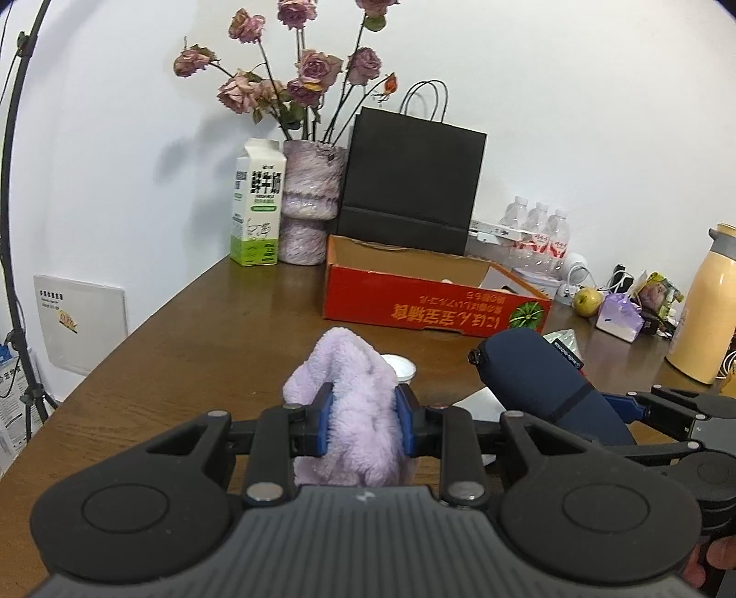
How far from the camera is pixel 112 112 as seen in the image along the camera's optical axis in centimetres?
59.4

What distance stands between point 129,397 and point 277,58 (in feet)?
2.41

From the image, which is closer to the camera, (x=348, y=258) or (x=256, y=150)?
(x=256, y=150)

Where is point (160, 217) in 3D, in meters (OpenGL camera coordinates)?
(-0.503, 0.217, -0.709)

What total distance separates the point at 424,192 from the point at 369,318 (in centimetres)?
31.8

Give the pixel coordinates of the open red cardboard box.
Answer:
(433,304)

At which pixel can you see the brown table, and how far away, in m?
(198, 331), 0.346 m

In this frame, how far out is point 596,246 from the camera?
797 millimetres

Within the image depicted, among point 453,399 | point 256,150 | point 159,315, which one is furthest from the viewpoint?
point 256,150

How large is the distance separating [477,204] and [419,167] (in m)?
0.21

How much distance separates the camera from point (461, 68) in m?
0.63

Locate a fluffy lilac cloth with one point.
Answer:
[354,405]

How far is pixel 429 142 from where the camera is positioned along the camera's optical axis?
23.35 inches

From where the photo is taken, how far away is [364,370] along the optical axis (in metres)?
0.14

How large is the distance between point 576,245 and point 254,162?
809mm

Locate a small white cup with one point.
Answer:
(401, 368)

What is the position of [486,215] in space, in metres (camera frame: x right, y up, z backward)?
(0.284, 0.217, -0.758)

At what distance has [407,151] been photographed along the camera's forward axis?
0.60 metres

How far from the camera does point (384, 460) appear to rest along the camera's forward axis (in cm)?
11.0

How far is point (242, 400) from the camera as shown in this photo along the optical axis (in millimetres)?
257

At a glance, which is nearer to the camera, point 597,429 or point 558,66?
point 597,429
